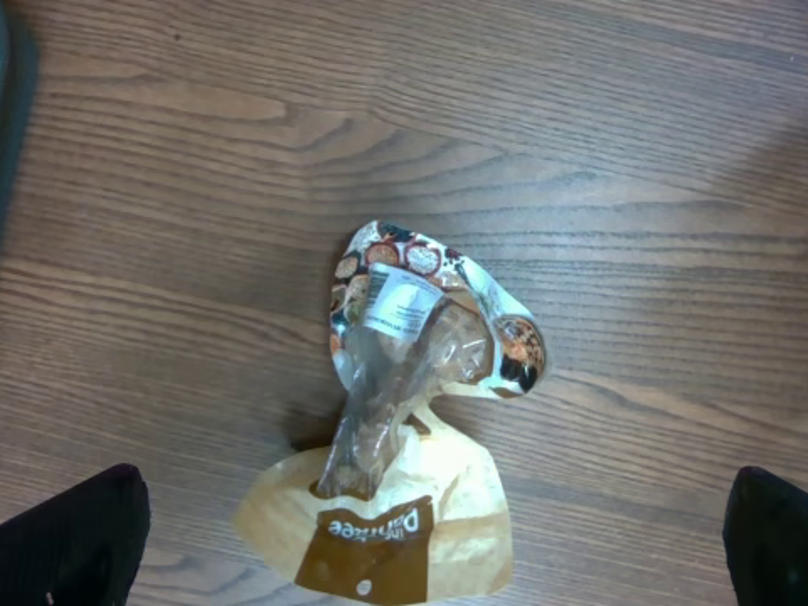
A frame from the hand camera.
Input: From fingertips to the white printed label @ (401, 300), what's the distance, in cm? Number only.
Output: 19.8
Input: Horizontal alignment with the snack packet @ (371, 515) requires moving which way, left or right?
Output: left
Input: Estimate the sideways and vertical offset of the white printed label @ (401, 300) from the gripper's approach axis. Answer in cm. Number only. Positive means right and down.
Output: -1.4, 5.3
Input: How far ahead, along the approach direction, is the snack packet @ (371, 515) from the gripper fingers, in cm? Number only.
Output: 13.9
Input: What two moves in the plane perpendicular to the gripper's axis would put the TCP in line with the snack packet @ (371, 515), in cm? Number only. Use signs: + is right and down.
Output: -3.0, 15.4
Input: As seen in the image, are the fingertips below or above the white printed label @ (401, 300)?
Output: below
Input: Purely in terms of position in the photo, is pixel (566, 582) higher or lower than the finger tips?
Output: lower
